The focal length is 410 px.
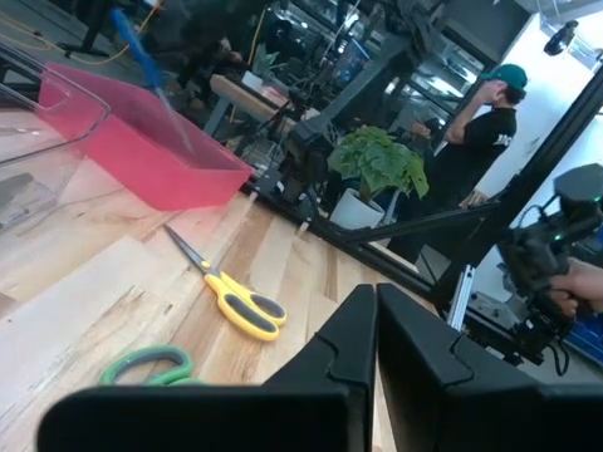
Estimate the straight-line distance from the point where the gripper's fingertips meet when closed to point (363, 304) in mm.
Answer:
21

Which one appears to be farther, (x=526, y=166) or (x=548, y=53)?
(x=548, y=53)

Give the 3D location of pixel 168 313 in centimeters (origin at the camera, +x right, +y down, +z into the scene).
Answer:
(-11.7, 7.8, 37.7)

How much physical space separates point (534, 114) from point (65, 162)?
13.257ft

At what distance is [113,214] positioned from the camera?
0.470m

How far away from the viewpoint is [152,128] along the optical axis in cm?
74.0

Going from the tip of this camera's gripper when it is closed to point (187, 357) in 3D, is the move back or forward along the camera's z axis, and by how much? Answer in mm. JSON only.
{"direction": "forward", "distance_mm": 222}

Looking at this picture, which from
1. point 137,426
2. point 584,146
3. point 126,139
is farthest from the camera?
point 584,146

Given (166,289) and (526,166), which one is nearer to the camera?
(166,289)

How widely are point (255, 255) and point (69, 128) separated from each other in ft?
0.968

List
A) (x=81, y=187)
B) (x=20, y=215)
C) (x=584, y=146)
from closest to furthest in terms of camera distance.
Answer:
(x=20, y=215) → (x=81, y=187) → (x=584, y=146)

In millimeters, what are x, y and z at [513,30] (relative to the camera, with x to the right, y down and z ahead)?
(2127, -1968, 3876)

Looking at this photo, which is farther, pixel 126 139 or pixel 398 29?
pixel 398 29

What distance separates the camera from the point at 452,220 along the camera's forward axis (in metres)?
0.751

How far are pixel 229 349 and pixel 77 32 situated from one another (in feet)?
15.630

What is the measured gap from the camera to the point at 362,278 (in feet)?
2.324

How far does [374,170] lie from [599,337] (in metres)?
4.287

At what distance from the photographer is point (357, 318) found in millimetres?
80

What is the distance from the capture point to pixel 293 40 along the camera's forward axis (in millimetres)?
3585

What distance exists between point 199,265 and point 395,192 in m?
0.478

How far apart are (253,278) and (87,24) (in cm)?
459.8

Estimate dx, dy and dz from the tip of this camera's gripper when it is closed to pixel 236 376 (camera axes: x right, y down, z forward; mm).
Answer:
(-76, 108, 243)

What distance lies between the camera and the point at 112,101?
68.9 cm

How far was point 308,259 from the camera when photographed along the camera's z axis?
0.652 metres

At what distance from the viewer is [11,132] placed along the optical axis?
504 millimetres

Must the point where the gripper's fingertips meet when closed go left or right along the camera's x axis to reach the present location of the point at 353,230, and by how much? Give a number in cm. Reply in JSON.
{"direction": "right", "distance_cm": 8.3}

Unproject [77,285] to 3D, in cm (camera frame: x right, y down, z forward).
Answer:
(-18.1, 4.9, 34.8)
